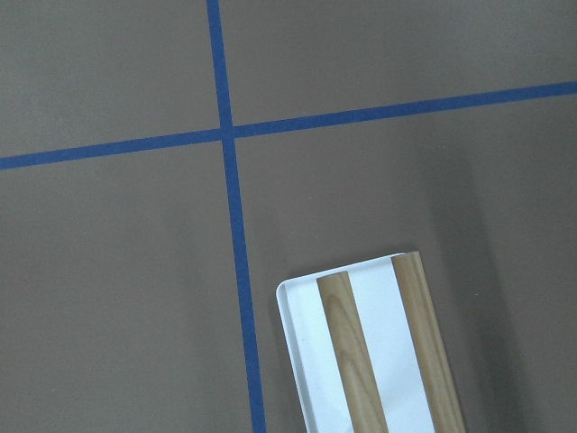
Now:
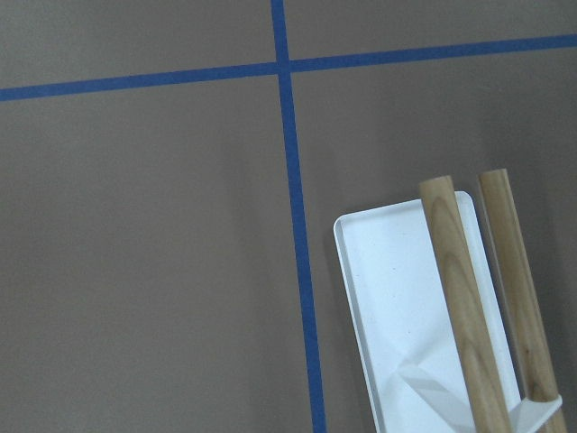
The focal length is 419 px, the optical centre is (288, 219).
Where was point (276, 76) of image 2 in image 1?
[220, 142]
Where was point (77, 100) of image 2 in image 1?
[30, 171]
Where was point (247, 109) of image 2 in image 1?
[192, 175]
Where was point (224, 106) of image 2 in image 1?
[170, 173]
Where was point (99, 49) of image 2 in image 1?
[51, 121]
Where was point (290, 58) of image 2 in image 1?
[234, 124]
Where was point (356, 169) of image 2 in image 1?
[300, 231]
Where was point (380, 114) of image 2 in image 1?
[323, 176]
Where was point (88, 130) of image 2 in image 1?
[40, 200]
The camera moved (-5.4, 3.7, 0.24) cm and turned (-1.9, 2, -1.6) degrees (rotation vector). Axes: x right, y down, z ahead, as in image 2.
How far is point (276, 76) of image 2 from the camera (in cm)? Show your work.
Same point in image 1: (220, 142)
Lens distortion: small
With the camera's turn undone = (220, 142) rotated by (1.9, -2, 1.6) degrees = (207, 125)
Disparity in x = 207 − 276 = -69 px
Pixels from centre = 207 − 288 = -81 px
Depth = (focal length × move right − pixels from centre × move ahead) ÷ disparity = (419 × (-5.4) − (-81) × 0.24) ÷ (-69) = (-2262.6 − (-19.44)) ÷ (-69) = -2243.16 ÷ (-69) = 32.5 cm
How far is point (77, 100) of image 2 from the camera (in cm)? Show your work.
Same point in image 1: (30, 171)
Lens distortion: small
With the camera's turn undone = (30, 171) rotated by (1.9, -2, 1.6) degrees = (10, 148)
Disparity in x = 10 − 77 = -67 px
Pixels from centre = 10 − 288 = -278 px
Depth = (focal length × move right − pixels from centre × move ahead) ÷ disparity = (419 × (-5.4) − (-278) × 0.24) ÷ (-67) = (-2262.6 − (-66.72)) ÷ (-67) = -2195.88 ÷ (-67) = 32.8 cm
